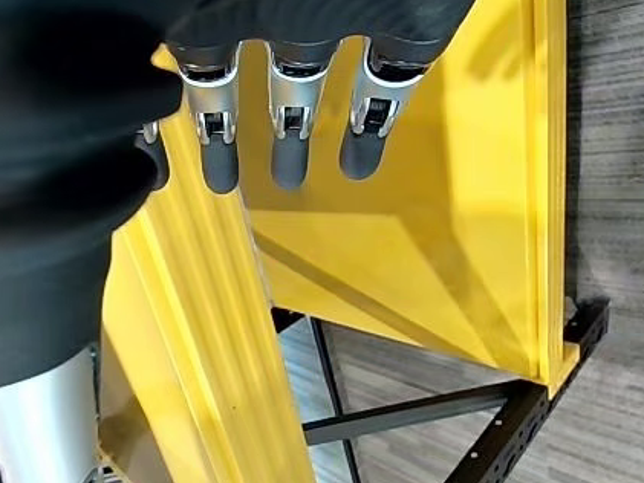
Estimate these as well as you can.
Question: Tell me the distance between the surface at <292, 116> and the surface at <19, 381>. Round it. Tell me briefly.
Answer: Straight line: 12 cm.

Question: By what amount is the surface at <352, 300> deeper than the surface at <25, 136>? Round it. Tell me briefly.
Answer: Estimated 64 cm.

Question: Where along the depth axis is the surface at <217, 286>, counting from the camera? Round it. Tell me briefly.
Answer: It's about 20 cm away.

Question: how far away is the surface at <292, 116> from the camera in this shot
Round it. Tell me briefly.
Answer: The depth is 16 cm.

Question: Which has the larger depth value, the surface at <63, 482> or the surface at <465, 182>? Tell me briefly.
Answer: The surface at <465, 182> lies farther out.

Question: how far away is the surface at <25, 136> from the surface at <63, 482>
Round it. Tell me briefly.
Answer: Looks like 6 cm.

Question: How far apart are the surface at <217, 286> and the surface at <352, 300> in real space, point to point? Round it. Tell me briefly.
Answer: Around 50 cm, point to point.

Question: please estimate depth for the surface at <19, 381>
Round it. Tell me briefly.
Answer: Its depth is about 6 cm.

